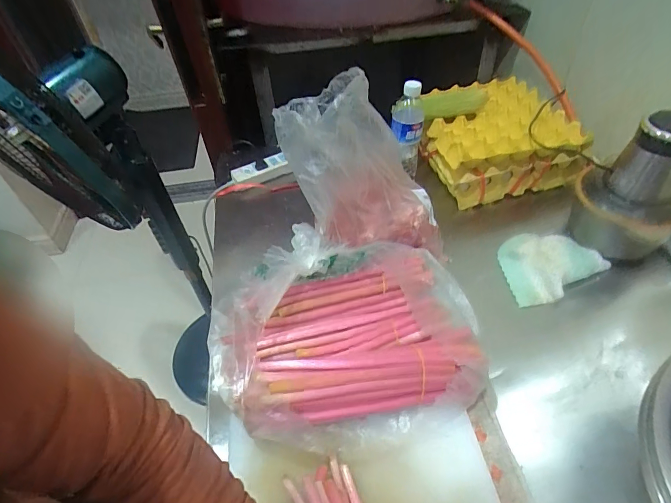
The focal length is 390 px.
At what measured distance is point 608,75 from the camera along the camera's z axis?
31.65 inches

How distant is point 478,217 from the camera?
0.839m

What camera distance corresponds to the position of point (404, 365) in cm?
50.4

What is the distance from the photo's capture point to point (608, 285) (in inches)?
28.35

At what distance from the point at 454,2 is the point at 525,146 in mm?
392

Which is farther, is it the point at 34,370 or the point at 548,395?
the point at 548,395

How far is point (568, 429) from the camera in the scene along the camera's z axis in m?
0.531

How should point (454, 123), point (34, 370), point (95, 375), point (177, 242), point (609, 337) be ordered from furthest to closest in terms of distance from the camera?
point (177, 242) > point (454, 123) > point (609, 337) > point (95, 375) > point (34, 370)

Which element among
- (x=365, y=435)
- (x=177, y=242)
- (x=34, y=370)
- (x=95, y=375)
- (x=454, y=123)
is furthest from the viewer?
(x=177, y=242)

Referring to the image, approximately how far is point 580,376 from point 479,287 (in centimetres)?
22.0

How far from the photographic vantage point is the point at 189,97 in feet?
3.535

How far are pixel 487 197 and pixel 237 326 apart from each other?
1.874 feet

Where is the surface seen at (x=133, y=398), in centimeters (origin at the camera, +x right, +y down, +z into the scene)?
(-14.6, 10.6, 28.5)

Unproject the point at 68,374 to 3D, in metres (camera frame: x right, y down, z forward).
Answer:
(-0.158, 0.073, 0.233)

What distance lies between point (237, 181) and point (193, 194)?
5.608 feet

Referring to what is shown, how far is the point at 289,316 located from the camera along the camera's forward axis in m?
0.596

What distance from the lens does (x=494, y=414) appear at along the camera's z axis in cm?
53.4

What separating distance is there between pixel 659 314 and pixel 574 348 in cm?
15.2

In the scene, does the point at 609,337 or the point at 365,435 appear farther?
the point at 609,337

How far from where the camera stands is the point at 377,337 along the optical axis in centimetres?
57.2

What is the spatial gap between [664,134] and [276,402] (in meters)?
0.644

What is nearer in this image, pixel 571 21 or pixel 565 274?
pixel 565 274

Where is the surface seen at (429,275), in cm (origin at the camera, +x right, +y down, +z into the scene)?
(14.6, 3.7, 61.4)
